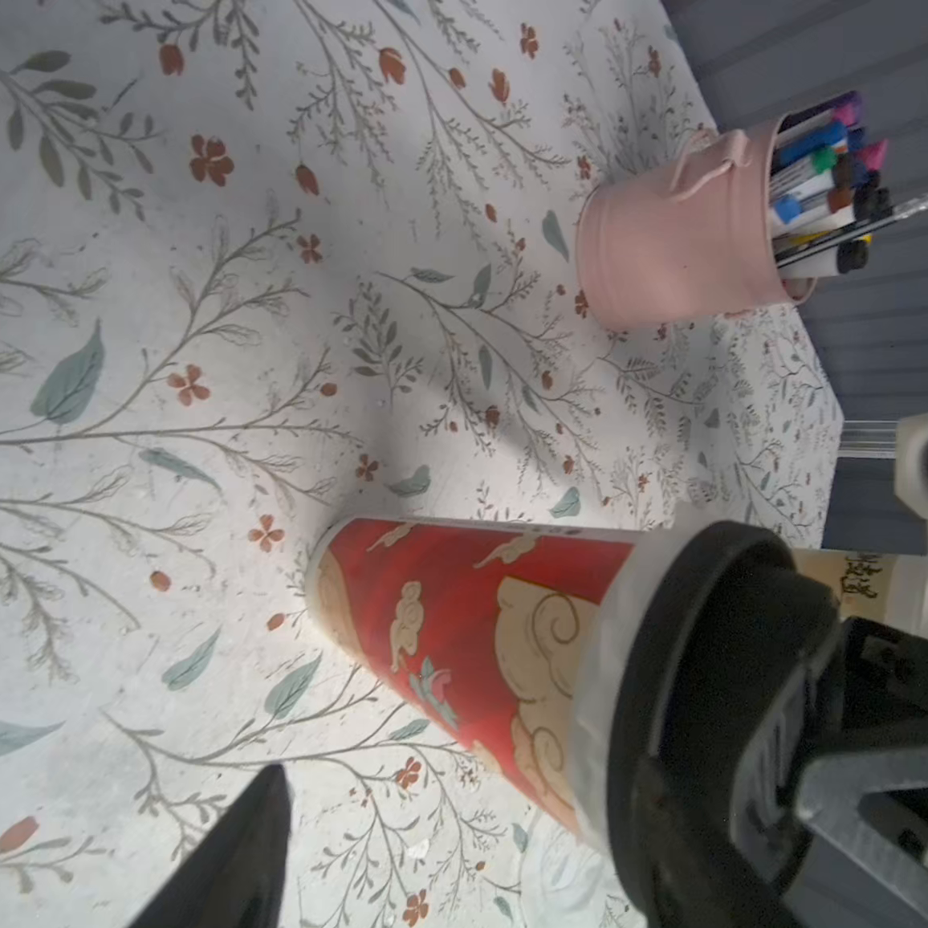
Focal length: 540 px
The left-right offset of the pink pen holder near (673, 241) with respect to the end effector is 12.3 cm right.
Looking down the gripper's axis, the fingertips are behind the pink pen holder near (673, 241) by 26.8 cm.
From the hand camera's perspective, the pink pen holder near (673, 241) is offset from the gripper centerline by 6.4 cm up.
